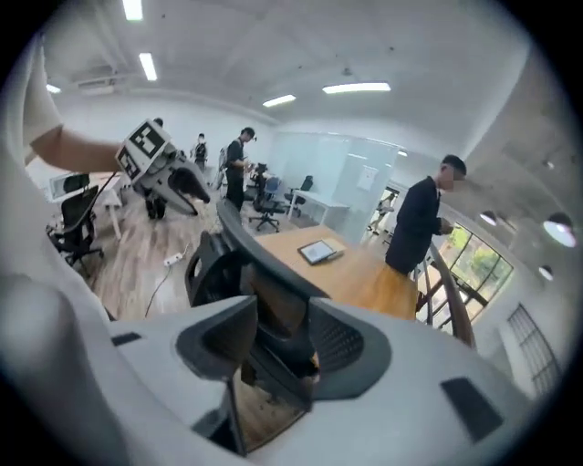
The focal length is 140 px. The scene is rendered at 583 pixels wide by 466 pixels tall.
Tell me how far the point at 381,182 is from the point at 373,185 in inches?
7.39

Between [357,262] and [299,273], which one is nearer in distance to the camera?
[299,273]

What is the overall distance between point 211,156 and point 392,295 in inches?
204.36

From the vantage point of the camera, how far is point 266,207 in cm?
234.2

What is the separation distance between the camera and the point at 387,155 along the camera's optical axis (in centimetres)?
236.3

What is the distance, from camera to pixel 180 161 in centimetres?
21.1

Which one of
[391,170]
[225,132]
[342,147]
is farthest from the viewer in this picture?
[225,132]

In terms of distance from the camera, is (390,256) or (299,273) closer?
(299,273)

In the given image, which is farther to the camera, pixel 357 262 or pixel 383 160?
pixel 383 160

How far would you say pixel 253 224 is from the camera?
8.786ft

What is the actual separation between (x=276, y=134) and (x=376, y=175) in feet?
12.104

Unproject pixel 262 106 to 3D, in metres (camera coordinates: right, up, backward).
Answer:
(-0.930, 4.199, -3.510)

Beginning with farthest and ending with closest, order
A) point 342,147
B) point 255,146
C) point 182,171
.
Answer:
point 255,146 → point 342,147 → point 182,171

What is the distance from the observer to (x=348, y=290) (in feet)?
2.180

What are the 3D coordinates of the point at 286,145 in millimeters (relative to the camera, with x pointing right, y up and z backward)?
(-166, 2925, -4118)

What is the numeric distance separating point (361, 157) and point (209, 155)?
4.370 m

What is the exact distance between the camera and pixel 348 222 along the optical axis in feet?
10.642

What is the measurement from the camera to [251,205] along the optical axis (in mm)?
3554

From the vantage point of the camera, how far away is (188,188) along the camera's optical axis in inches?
10.08

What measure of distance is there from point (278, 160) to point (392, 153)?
3448 millimetres

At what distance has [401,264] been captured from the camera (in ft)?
3.022

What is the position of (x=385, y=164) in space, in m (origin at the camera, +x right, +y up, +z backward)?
(2.011, 1.449, -2.435)

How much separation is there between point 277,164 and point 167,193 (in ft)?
16.007
